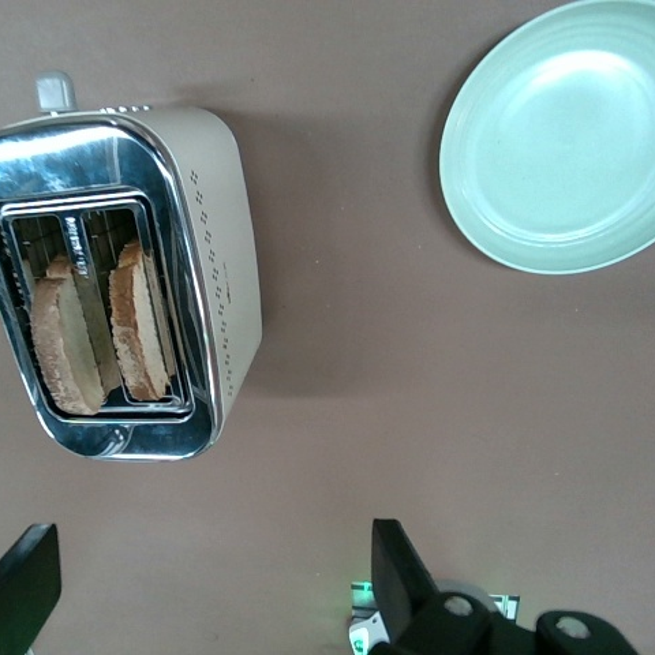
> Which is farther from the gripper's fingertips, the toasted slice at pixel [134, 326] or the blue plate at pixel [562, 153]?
blue plate
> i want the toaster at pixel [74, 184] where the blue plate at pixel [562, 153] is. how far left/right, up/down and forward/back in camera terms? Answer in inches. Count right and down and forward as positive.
[14.0, -2.1, 3.9]
